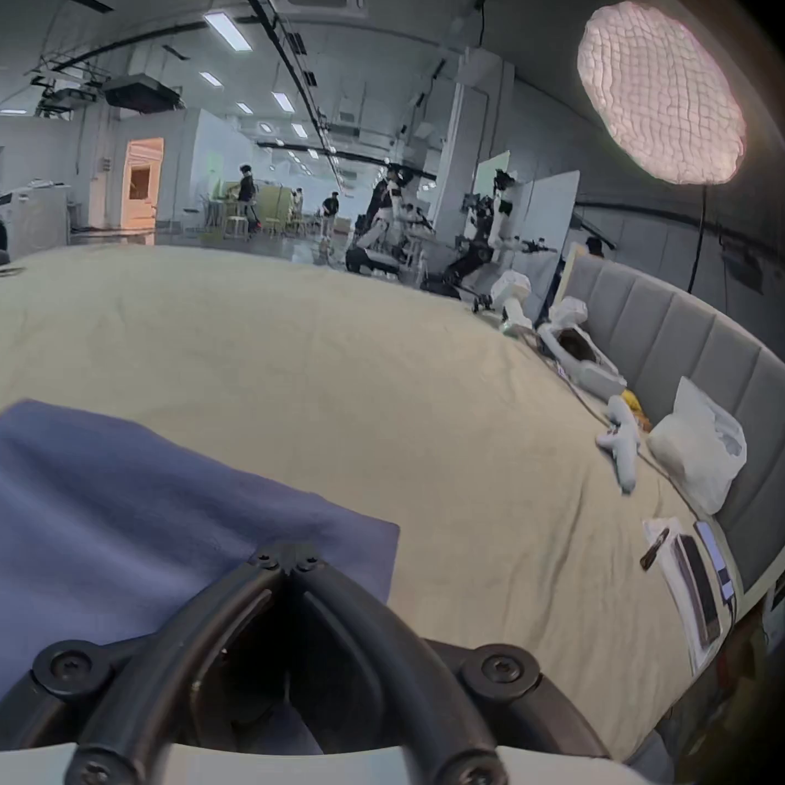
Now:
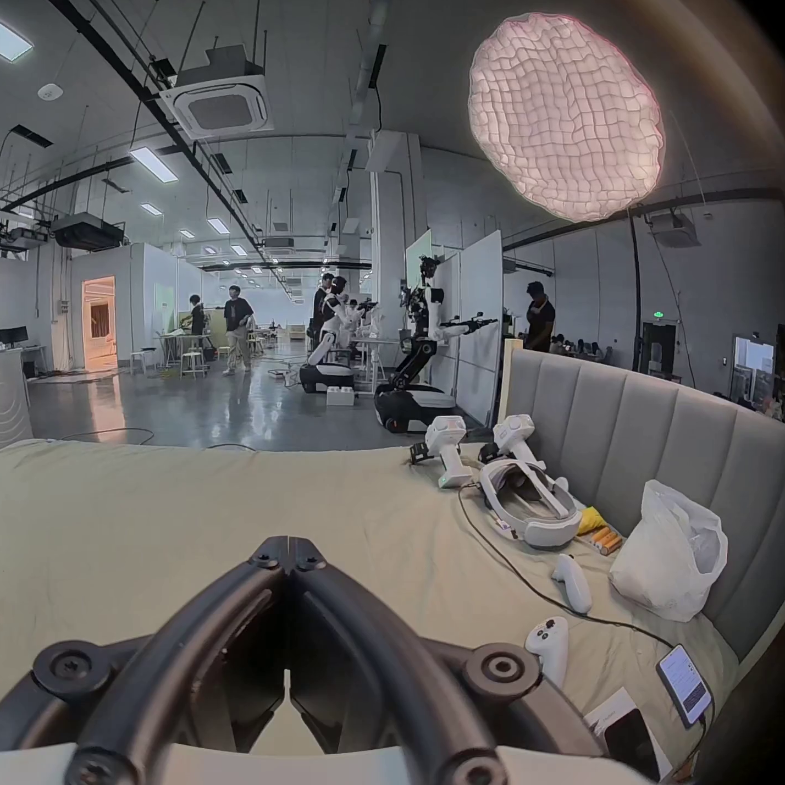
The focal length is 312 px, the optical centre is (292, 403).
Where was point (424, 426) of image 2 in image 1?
hidden
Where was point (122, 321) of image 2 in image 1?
[166, 182]
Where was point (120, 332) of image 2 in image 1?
[163, 193]
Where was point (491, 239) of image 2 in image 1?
[569, 177]
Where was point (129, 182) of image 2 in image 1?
[193, 50]
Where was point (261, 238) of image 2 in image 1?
[325, 124]
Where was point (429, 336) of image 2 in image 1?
[488, 242]
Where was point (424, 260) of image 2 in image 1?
[500, 173]
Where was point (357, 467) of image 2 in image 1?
[426, 298]
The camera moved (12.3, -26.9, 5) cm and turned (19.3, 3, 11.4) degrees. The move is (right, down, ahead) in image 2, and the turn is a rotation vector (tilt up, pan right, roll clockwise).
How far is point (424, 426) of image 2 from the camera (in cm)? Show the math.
Match in image 1: hidden, so can't triangulate
Depth ≈ 248.6 cm
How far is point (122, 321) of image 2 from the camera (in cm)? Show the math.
Match in image 1: (166, 182)
Lens distortion: too large to triangulate
Depth ≈ 619.7 cm
